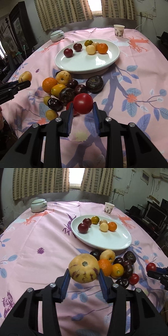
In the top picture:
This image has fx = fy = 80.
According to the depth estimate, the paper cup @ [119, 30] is 37.1cm from the camera.
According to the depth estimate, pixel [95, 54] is 30.6cm from the camera.
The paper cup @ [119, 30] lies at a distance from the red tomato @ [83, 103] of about 49.1cm.
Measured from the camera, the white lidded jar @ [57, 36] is 56.7cm away.
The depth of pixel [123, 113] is 14.4cm.
